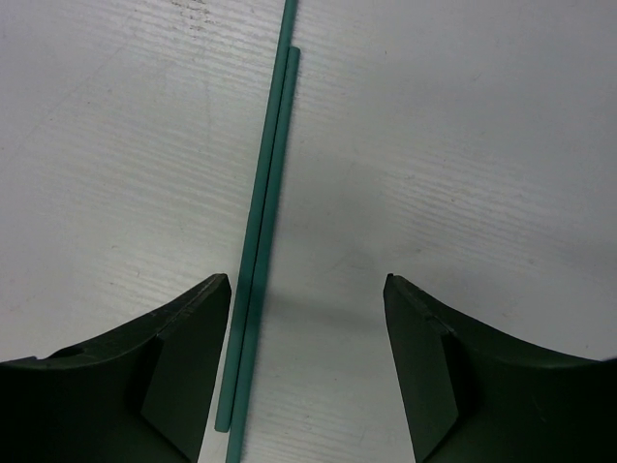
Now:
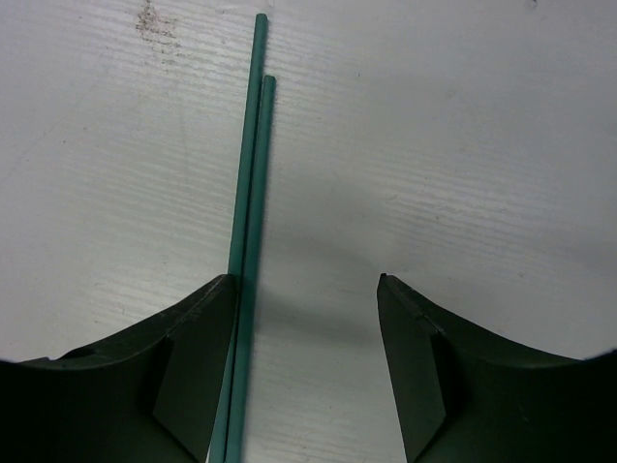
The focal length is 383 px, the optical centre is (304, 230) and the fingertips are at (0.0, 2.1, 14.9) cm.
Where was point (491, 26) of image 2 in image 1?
[518, 12]
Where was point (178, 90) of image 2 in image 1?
[205, 57]
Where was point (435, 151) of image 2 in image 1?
[455, 133]
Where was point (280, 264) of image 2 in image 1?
[295, 238]
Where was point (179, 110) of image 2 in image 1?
[205, 77]
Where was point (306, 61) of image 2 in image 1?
[334, 35]
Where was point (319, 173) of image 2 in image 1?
[339, 149]
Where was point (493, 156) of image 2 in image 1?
[512, 141]
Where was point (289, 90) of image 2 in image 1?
[315, 63]
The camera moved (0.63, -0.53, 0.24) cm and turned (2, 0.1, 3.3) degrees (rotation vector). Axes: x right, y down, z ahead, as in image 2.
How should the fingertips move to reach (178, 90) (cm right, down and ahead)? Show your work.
Match in image 1: (205, 57)
Lens distortion: small
Corrected for the turn = (205, 57) rotated by (-2, -0.1, -3.3) degrees = (196, 79)
Disparity in x = 196 - 178 = 18 px
Pixels from centre = 196 - 304 = -108 px
Depth = (focal length · move right - pixels from centre · move ahead) / disparity = (383 · 0.63 - (-108) · 0.24) / 18 = (241.29 - (-25.92)) / 18 = 267.21 / 18 = 14.8 cm
Right of the camera = (x - centre x) · depth / focal length = (178 - 304) · 14.8 / 383 = -4.9 cm
Down from the camera = (y - centre y) · depth / focal length = (90 - 230) · 14.8 / 383 = -5.4 cm
Offset = (right, down, depth) - fingertips = (-4.9, -5.4, 14.8) - (0.0, 2.1, 14.9) = (-4.9, -7.5, -0.1) cm
If I closed now, would that point be between the fingertips? no
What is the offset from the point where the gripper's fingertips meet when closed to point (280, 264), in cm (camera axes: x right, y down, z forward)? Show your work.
Match in image 1: (295, 238)
Lens distortion: small
Corrected for the turn = (295, 238) rotated by (-2, -0.1, -3.3) degrees = (295, 252)
Disparity in x = 295 - 280 = 15 px
Pixels from centre = 295 - 304 = -9 px
Depth = (focal length · move right - pixels from centre · move ahead) / disparity = (383 · 0.63 - (-9) · 0.24) / 15 = (241.29 - (-2.16)) / 15 = 243.45 / 15 = 16.2 cm
Right of the camera = (x - centre x) · depth / focal length = (280 - 304) · 16.2 / 383 = -1.0 cm
Down from the camera = (y - centre y) · depth / focal length = (264 - 230) · 16.2 / 383 = 1.4 cm
Offset = (right, down, depth) - fingertips = (-1.0, 1.4, 16.2) - (0.0, 2.1, 14.9) = (-1.0, -0.7, 1.3) cm
If I closed now, would that point be between the fingertips? maybe
